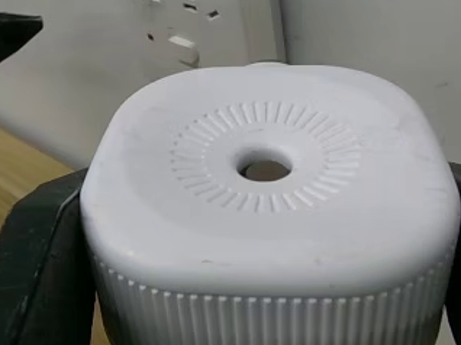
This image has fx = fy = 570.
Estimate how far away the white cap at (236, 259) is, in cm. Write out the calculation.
Physical size: about 4.7 cm
Edge pixels: (94, 259), (450, 259)
Size in pixels = 450 - 94 = 356 px
Distance from the camera = focal length * physical size / size in pixels = 570 * 4.7 / 356 = 7.5 cm
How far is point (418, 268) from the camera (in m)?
0.069
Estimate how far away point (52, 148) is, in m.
0.599
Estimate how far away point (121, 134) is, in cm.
9.4
